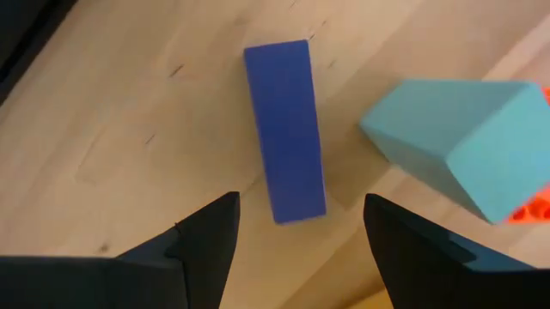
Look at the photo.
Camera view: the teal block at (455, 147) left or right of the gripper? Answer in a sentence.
The teal block at (455, 147) is positioned to the gripper's right.
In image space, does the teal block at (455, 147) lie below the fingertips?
No.
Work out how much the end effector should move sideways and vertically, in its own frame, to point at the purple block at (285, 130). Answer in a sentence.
The in-plane displacement from the gripper axis to the purple block at (285, 130) amounts to 0.7 cm to the left and 2.5 cm up.
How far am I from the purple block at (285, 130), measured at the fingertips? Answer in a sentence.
The straight-line distance between the gripper tips and the purple block at (285, 130) is 3.4 cm.
